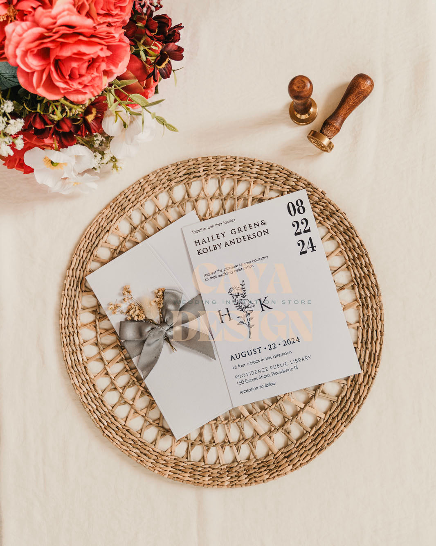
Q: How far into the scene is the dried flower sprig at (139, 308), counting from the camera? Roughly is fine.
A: Around 53 centimeters.
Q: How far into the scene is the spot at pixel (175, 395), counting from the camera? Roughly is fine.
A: Around 53 centimeters.
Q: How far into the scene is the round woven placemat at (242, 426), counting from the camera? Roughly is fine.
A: Around 54 centimeters.
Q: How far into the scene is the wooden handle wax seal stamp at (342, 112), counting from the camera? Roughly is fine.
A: Around 51 centimeters.
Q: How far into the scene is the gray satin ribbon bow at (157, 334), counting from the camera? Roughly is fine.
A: Around 53 centimeters.
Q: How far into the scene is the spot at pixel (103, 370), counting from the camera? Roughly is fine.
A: Around 54 centimeters.
